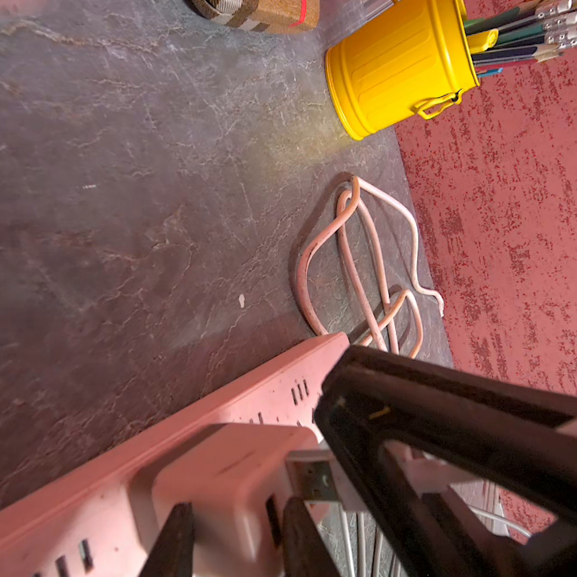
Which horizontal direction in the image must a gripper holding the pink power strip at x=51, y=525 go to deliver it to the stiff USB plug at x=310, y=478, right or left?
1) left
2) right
2)
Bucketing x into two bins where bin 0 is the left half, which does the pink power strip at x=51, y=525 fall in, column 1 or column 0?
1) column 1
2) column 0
2)
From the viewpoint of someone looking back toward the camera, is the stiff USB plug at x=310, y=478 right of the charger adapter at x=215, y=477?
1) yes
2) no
2)
